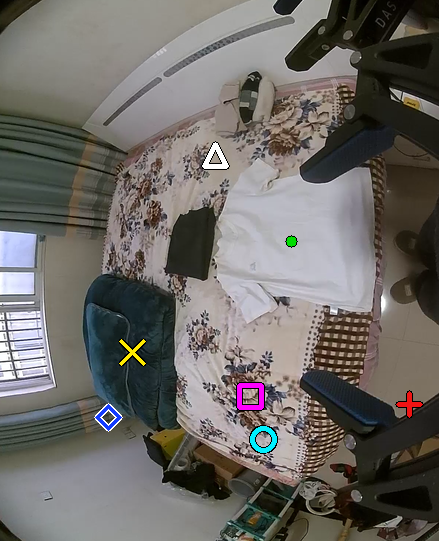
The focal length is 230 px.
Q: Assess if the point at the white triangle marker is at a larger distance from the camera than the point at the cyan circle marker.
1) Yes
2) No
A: 1)
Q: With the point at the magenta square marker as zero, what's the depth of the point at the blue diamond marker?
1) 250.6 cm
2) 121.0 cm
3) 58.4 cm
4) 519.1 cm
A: 2)
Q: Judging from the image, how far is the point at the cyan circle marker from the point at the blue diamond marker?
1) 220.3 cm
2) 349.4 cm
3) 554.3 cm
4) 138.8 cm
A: 1)
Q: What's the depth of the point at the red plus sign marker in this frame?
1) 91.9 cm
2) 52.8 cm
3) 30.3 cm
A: 1)
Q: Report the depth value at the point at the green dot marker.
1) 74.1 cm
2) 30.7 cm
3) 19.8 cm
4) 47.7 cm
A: 1)
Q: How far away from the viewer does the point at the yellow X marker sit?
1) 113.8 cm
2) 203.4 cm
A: 1)
